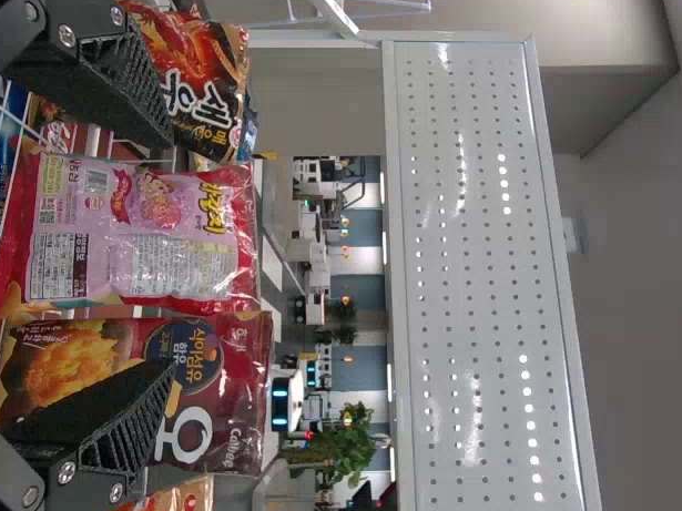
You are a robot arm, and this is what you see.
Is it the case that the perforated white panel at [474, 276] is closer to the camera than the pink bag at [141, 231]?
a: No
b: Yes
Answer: a
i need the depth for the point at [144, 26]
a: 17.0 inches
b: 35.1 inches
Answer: a
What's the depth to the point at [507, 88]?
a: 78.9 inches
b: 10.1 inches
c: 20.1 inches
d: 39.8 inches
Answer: c
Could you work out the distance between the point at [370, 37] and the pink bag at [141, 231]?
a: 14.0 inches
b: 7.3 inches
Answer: a
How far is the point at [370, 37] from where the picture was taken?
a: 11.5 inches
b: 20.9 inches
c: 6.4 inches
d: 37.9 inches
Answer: b
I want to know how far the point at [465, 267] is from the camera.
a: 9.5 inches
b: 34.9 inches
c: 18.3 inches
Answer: c
